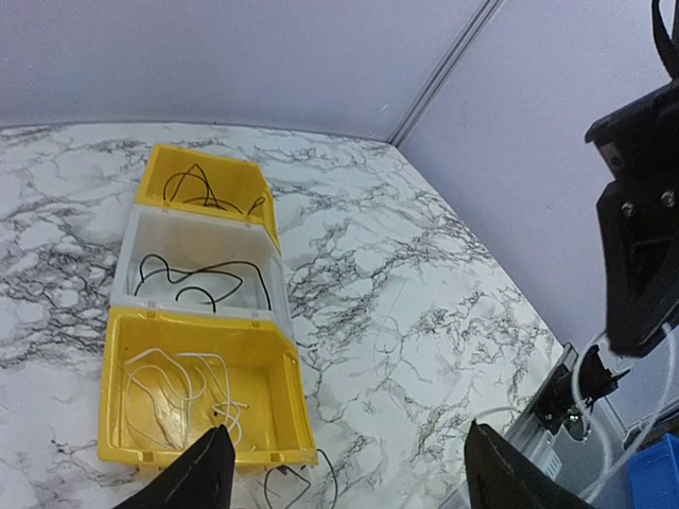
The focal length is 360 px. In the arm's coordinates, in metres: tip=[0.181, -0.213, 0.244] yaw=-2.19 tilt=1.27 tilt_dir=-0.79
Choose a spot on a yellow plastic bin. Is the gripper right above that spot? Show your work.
Yellow plastic bin: pixel (138, 428)
Spot straight below the gripper: (217, 504)
Gap right in the picture ≈ -0.079 m
Gap up in the picture ≈ 0.049 m
Picture right, in the arm's axes = (cos(yaw), sin(yaw)) = (cos(-2.19), sin(-2.19)) = (-0.580, -0.814)
Picture up, in the arm's axes = (-sin(yaw), cos(yaw)) = (0.814, -0.580)
Move = gap right × picture right + gap up × picture up = -0.079 × (-0.580, -0.814) + 0.049 × (0.814, -0.580) = (0.086, 0.036) m
New position = tip + move = (0.181, -0.213) + (0.086, 0.036) = (0.267, -0.177) m
Distance to move = √(0.086² + 0.036²) = 0.093 m
Lined up (within 0.02 m)? 0.093 ≥ 0.02, so no
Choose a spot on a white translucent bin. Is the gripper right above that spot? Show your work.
White translucent bin: pixel (194, 243)
Spot straight below the gripper: (217, 504)
Gap right in the picture ≈ -0.081 m
Gap up in the picture ≈ 0.242 m
Picture right, in the arm's axes = (cos(yaw), sin(yaw)) = (cos(-2.19), sin(-2.19)) = (-0.580, -0.814)
Picture up, in the arm's axes = (-sin(yaw), cos(yaw)) = (0.814, -0.580)
Move = gap right × picture right + gap up × picture up = -0.081 × (-0.580, -0.814) + 0.242 × (0.814, -0.580) = (0.244, -0.074) m
New position = tip + move = (0.181, -0.213) + (0.244, -0.074) = (0.425, -0.287) m
Distance to move = √(0.244² + (-0.074)²) = 0.255 m
Lined up (within 0.02 m)? 0.255 ≥ 0.02, so no
